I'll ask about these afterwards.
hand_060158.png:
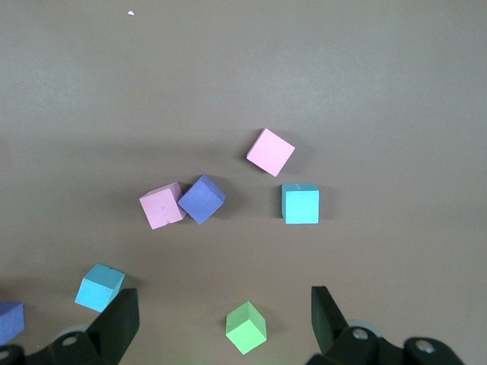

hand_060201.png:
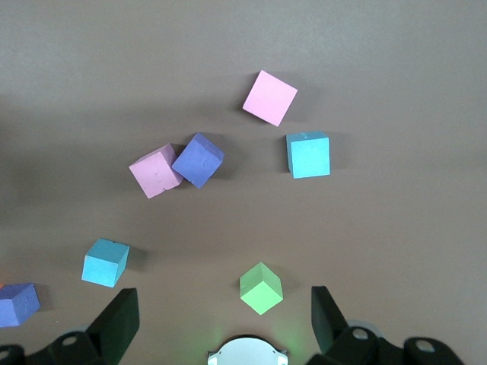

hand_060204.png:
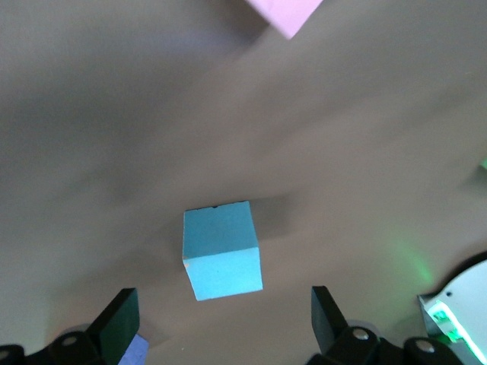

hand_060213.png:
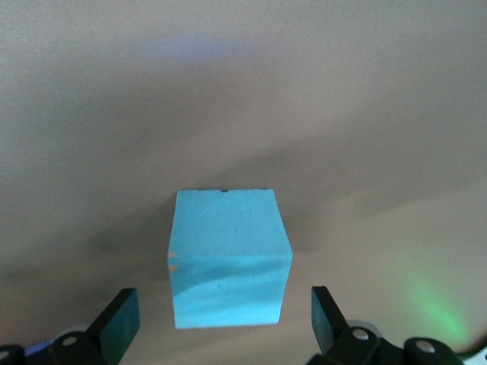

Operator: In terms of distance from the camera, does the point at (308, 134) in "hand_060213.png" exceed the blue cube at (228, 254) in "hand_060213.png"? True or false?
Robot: True.
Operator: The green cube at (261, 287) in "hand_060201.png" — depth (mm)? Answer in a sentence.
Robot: I'd say 553 millimeters.
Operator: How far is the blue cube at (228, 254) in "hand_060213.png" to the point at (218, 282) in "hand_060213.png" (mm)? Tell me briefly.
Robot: About 18 millimeters.
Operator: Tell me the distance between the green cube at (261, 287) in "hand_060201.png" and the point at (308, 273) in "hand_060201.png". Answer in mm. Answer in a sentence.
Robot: They're about 116 millimeters apart.
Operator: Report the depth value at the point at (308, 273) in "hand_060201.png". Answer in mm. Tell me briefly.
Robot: About 609 millimeters from the camera.
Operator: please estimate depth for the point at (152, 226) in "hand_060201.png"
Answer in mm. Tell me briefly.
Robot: 573 millimeters.
